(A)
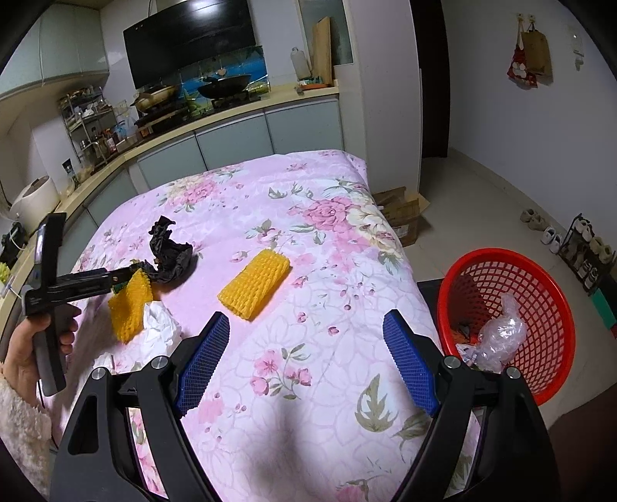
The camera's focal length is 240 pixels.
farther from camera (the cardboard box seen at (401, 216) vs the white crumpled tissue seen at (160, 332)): the cardboard box
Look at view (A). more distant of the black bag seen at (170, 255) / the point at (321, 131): the point at (321, 131)
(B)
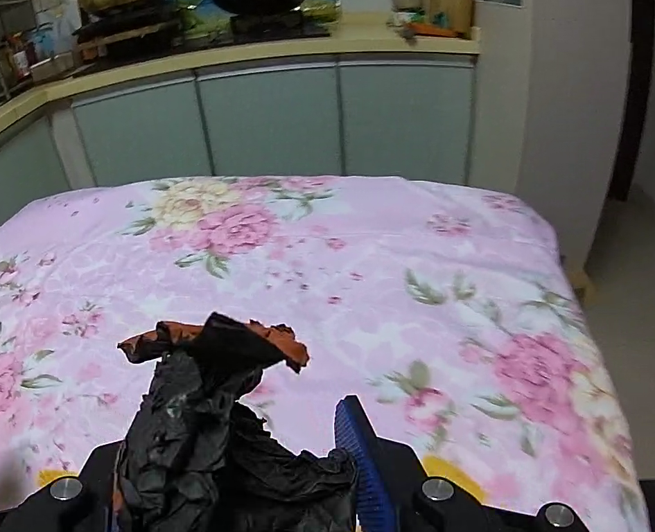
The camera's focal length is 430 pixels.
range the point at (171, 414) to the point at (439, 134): 1205 millimetres
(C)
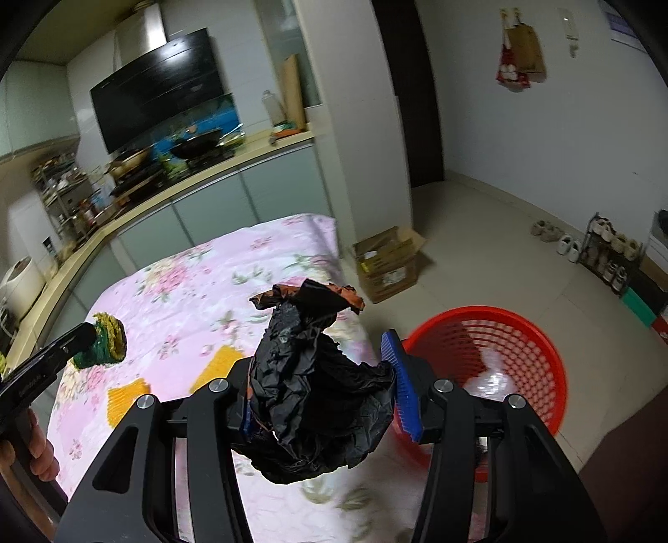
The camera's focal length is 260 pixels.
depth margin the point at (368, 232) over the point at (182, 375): 930 millimetres
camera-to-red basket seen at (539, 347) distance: 223 millimetres
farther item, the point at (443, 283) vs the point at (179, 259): the point at (443, 283)
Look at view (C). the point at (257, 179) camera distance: 1137 millimetres
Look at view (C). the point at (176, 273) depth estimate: 482 millimetres
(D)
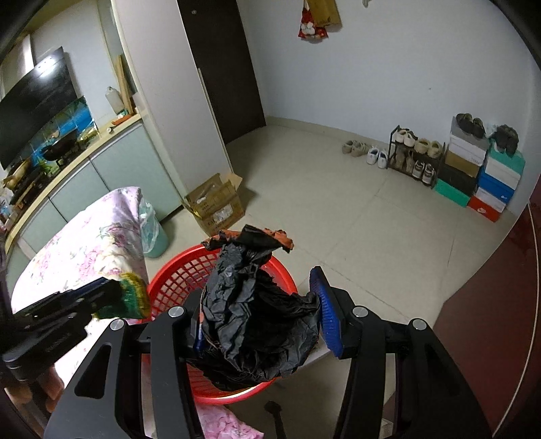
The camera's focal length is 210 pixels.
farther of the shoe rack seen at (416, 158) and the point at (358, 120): the point at (358, 120)
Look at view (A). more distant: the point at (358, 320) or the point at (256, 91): the point at (256, 91)
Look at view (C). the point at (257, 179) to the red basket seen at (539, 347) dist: 1221 millimetres
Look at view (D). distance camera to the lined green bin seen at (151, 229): 1078 millimetres
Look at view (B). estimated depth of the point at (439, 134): 1154 millimetres
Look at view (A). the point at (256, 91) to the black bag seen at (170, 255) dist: 1511 millimetres
